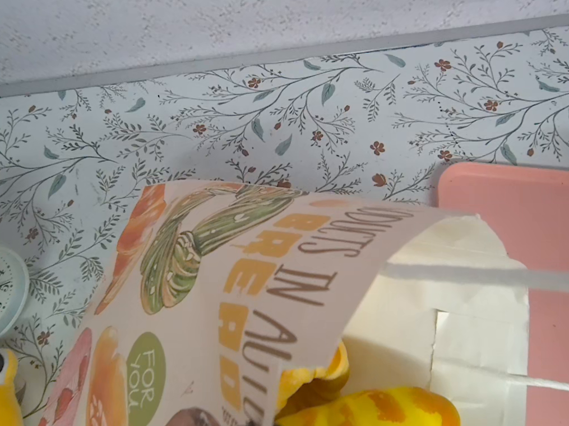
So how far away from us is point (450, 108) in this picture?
47.2 centimetres

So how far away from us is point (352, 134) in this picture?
45.8 centimetres

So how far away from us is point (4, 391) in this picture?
29.1 centimetres

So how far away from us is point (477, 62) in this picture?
50.0 centimetres

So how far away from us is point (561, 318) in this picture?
36.6 centimetres

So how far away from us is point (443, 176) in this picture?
42.0 centimetres

